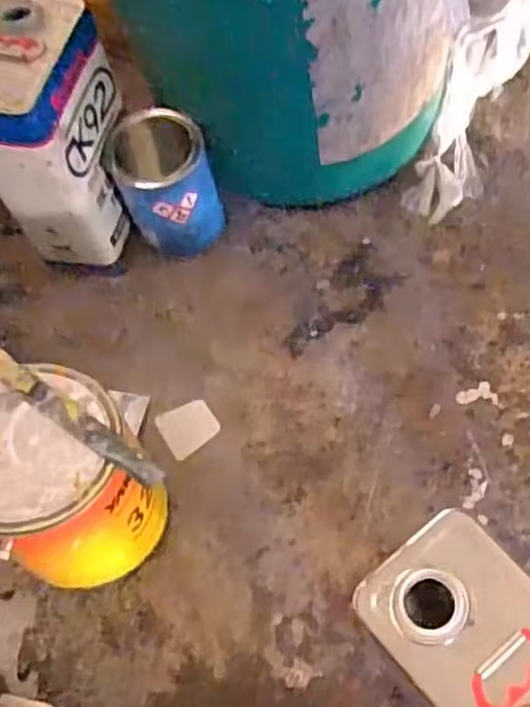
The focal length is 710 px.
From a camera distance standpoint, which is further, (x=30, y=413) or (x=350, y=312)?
(x=350, y=312)

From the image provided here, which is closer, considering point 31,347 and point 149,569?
point 149,569

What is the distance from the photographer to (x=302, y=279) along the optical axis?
0.88 m

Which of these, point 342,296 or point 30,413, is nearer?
point 30,413

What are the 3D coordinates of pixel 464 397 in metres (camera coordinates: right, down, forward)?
(0.226, 0.050, 0.780)

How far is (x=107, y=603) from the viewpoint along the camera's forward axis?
72.6 cm

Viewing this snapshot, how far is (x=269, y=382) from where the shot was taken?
82.0 cm

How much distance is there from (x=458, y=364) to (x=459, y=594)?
1.303ft

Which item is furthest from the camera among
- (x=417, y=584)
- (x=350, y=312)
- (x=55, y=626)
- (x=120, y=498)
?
(x=350, y=312)

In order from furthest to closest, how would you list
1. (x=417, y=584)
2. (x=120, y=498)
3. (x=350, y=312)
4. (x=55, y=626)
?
(x=350, y=312) → (x=55, y=626) → (x=120, y=498) → (x=417, y=584)

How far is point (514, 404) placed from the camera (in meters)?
0.76

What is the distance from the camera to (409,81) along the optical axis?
0.82 metres

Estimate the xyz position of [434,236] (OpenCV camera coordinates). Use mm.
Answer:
(212, -142, 882)

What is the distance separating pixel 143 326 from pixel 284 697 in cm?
45.6

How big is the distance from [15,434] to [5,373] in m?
0.06

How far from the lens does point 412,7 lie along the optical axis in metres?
0.73

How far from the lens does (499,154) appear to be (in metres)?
0.93

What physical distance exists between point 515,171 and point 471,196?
0.07 m

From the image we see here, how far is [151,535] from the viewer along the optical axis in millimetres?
731

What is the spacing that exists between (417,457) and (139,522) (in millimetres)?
294

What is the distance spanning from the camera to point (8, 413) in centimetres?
65.1

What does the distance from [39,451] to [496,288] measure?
0.53 metres

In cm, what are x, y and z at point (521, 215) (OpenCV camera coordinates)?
(32.4, -17.2, 88.3)
